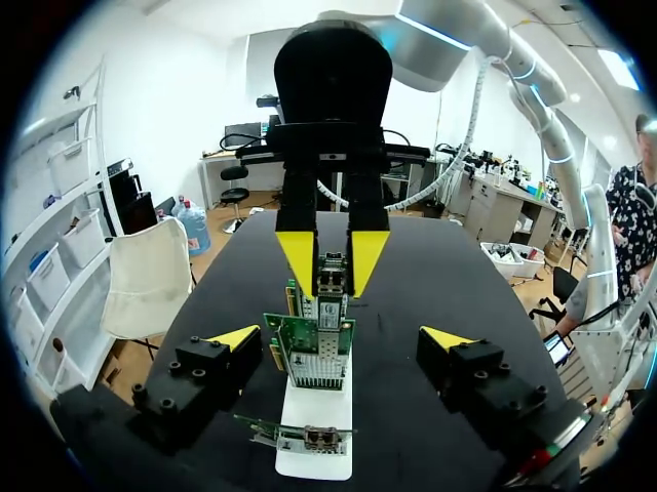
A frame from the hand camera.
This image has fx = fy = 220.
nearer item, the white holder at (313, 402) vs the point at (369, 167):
the point at (369, 167)
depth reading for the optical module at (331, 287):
114 mm
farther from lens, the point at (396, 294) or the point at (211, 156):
the point at (211, 156)
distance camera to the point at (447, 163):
2139 mm
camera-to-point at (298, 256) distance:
113 mm
